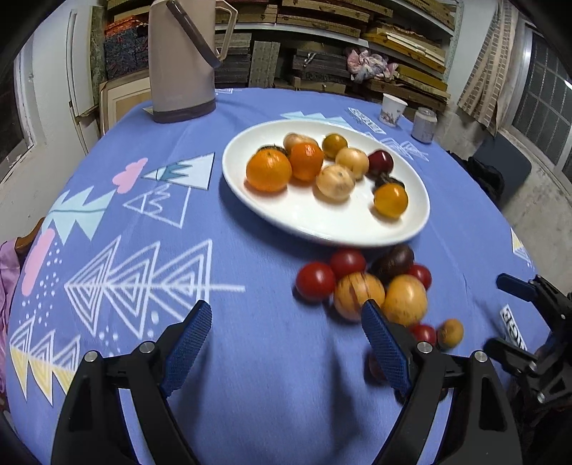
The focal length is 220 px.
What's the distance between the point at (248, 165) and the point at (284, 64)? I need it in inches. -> About 64 inches
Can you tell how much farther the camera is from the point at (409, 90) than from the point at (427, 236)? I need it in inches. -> About 33 inches
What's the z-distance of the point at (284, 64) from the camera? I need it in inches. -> About 49 inches
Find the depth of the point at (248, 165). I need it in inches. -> About 8 inches
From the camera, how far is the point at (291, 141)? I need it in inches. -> About 10 inches
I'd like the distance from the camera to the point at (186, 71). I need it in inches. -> About 12 inches
